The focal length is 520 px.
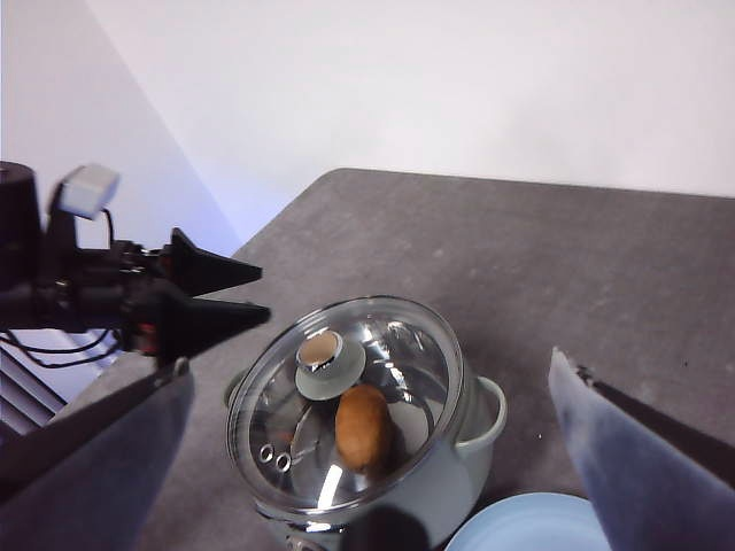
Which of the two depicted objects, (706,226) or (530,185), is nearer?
(706,226)

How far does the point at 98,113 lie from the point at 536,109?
3.666 ft

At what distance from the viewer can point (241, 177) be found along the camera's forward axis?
147.7 cm

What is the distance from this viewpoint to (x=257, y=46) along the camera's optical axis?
105.8cm

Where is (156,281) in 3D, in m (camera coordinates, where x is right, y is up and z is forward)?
(-0.160, -0.006, 0.377)

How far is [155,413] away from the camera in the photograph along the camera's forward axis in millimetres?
107

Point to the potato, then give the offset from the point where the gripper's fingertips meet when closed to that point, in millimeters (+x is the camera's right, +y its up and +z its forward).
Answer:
(362,426), offset (-13, -117, 351)

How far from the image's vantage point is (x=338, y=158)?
1161mm

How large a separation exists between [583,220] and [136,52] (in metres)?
1.199

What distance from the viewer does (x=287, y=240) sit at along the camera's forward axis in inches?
39.75

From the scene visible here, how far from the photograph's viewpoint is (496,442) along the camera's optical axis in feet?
1.816

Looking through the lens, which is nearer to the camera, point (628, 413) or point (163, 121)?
point (628, 413)

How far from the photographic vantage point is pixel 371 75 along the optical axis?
93.3cm

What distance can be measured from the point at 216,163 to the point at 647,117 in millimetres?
1170

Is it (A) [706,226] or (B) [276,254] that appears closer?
(A) [706,226]

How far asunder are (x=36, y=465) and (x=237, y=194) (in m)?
1.564

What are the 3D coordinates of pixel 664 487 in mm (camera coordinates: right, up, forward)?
(50, -37, 91)

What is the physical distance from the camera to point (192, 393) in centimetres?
12.5
